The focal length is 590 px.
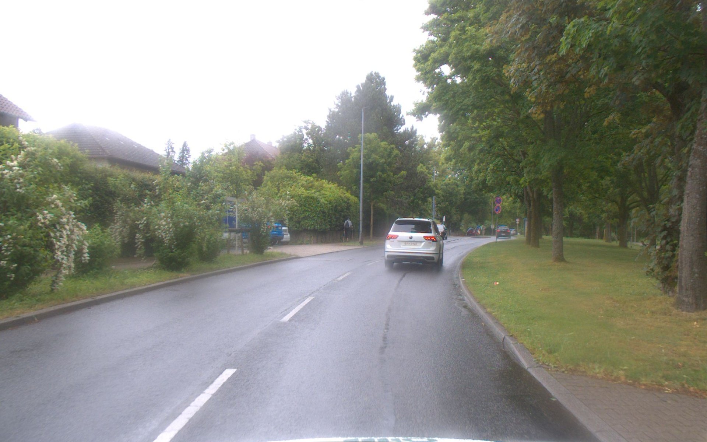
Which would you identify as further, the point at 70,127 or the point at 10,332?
the point at 70,127

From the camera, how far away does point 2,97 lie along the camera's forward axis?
27.6 metres

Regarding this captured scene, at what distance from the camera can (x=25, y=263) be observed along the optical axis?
958 cm

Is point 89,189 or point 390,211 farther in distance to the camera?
point 390,211

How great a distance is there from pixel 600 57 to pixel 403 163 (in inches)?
1572

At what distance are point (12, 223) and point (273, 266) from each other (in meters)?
10.7

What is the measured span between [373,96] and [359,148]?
1074 cm

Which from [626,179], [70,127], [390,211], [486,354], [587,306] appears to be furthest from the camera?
[390,211]

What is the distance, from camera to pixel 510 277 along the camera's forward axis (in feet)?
49.9

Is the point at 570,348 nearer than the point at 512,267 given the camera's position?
Yes

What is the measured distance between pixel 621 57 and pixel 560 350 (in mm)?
4453

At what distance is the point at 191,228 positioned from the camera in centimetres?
1581

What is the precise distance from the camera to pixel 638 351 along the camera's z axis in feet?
22.0

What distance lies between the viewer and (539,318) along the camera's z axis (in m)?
9.09

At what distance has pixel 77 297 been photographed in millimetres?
10137

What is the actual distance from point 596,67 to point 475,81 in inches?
277

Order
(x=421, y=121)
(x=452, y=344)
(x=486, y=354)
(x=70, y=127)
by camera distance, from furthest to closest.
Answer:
1. (x=70, y=127)
2. (x=421, y=121)
3. (x=452, y=344)
4. (x=486, y=354)

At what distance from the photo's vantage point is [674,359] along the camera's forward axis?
641 cm

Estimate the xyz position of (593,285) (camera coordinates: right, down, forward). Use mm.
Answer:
(5260, 1461, 13341)

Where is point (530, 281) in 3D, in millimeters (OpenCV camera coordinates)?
(4037, 1451, 14068)

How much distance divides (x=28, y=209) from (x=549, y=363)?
750 cm

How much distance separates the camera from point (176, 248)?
14.5 metres

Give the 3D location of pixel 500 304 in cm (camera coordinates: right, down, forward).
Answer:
(252, 148, 1063)
